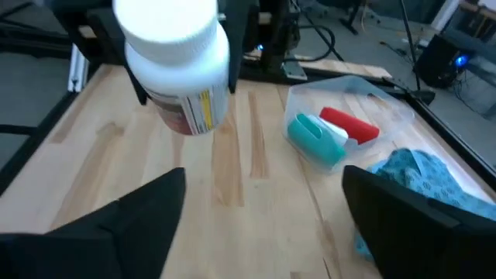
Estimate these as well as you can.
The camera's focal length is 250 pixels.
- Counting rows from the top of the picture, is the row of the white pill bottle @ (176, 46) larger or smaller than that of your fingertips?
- The row number is smaller for the white pill bottle @ (176, 46).
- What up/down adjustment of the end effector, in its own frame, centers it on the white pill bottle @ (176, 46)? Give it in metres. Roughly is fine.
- Move 0.05 metres up.
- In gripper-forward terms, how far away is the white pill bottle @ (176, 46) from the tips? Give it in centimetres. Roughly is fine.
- Close to 3 centimetres.
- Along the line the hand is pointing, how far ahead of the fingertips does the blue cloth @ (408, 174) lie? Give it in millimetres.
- 155 millimetres in the pointing direction.
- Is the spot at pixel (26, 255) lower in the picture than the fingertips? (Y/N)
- Y.
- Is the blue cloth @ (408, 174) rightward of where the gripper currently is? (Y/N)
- Y.
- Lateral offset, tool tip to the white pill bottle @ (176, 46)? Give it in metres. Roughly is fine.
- That's 0.04 metres to the left.
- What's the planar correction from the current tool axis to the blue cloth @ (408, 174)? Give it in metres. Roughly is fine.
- Shift 0.17 metres to the right and 0.08 metres down.
